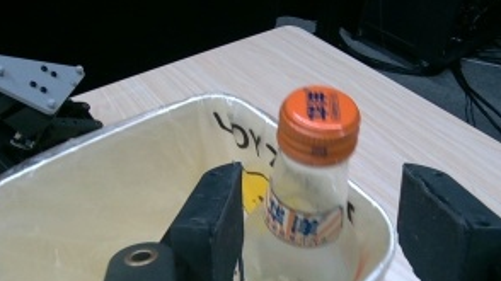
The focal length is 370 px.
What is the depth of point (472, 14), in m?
1.799
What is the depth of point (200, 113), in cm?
24.4
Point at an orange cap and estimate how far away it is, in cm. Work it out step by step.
Location: (317, 128)
Edge pixels: (280, 120), (358, 130)
Apparent size = sqrt((358 - 280)^2 + (130 - 120)^2) = 79 px
Actual size: about 2.6 cm
Depth = focal length * actual size / apparent size = 370 * 2.6 / 79 = 12.2 cm
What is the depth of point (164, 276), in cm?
6.2
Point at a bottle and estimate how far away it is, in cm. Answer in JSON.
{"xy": [300, 249], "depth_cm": 15.5}
